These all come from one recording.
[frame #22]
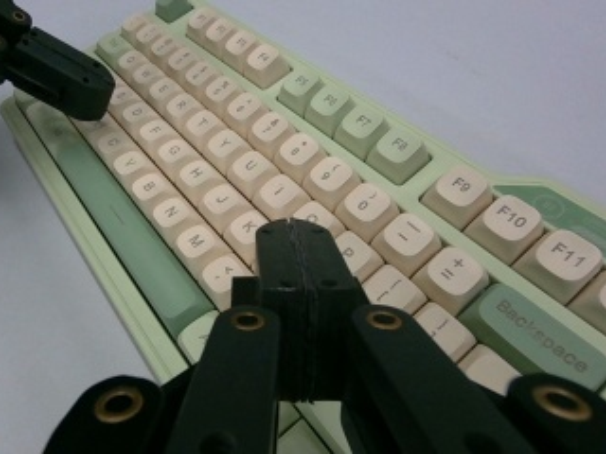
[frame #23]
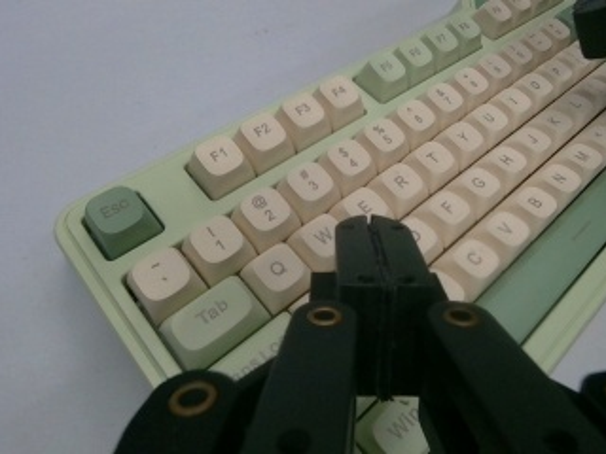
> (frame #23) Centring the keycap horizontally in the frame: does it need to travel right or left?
Right.
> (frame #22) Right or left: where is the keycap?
Right.
